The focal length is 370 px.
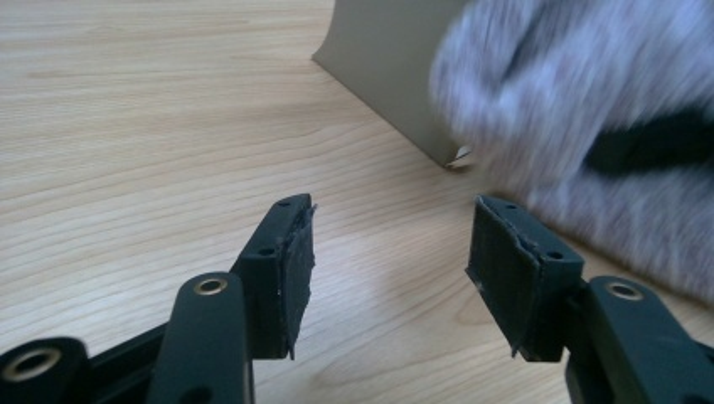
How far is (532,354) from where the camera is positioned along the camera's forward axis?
0.075 metres

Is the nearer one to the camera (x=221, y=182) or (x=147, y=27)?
(x=221, y=182)

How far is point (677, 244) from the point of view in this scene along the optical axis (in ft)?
0.481

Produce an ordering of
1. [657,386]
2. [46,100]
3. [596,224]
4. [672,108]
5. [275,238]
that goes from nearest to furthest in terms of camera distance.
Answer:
[657,386] < [275,238] < [672,108] < [596,224] < [46,100]

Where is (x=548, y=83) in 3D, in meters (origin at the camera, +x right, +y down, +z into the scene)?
(0.071, -0.044, 0.134)

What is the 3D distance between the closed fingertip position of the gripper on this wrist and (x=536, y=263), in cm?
5.0

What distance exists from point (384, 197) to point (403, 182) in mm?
16

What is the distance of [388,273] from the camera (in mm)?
155

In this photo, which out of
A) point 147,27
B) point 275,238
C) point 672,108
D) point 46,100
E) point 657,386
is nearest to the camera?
point 657,386

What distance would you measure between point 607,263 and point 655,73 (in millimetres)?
88

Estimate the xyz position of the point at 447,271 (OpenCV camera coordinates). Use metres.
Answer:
(0.039, 0.030, 0.159)

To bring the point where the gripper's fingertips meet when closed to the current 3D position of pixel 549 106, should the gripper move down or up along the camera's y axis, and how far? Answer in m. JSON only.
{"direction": "up", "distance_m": 0.043}

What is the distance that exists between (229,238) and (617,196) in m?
0.165

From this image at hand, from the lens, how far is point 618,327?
5.6cm

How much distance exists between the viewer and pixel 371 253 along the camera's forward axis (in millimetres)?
161

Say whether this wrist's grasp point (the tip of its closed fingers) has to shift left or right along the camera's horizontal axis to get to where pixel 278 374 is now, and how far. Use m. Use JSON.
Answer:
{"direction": "left", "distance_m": 0.036}

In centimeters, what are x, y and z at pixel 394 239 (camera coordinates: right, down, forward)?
(1.7, 1.7, 16.7)

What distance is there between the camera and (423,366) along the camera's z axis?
13.1 cm

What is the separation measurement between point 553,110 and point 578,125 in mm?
12

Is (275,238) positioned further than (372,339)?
No

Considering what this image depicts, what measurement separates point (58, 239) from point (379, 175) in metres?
0.144

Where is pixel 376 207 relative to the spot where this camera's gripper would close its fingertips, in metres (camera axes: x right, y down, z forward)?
(0.000, -0.005, 0.066)

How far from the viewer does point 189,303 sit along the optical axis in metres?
0.063

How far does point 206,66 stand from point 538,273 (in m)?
0.246

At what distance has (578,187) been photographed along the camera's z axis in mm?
158

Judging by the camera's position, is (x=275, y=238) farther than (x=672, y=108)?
No

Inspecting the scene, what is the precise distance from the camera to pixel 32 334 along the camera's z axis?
12.2 cm
